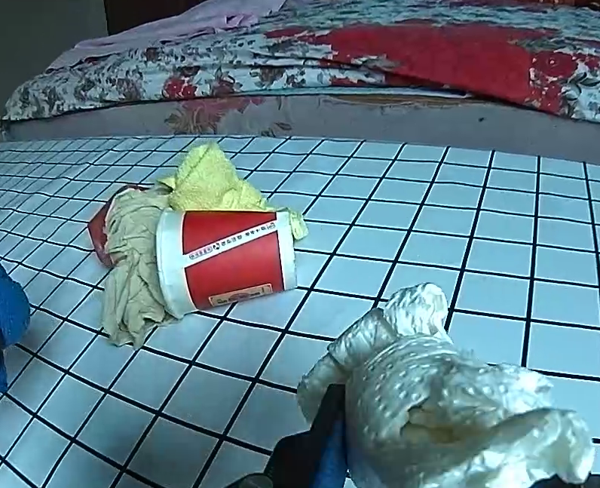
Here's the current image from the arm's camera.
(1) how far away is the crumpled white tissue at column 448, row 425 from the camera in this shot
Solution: Close to 8.5 cm.
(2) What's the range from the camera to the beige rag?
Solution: Close to 27.5 cm.
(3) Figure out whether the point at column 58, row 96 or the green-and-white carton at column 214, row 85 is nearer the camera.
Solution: I'd need a view that shows the green-and-white carton, and this one doesn't.
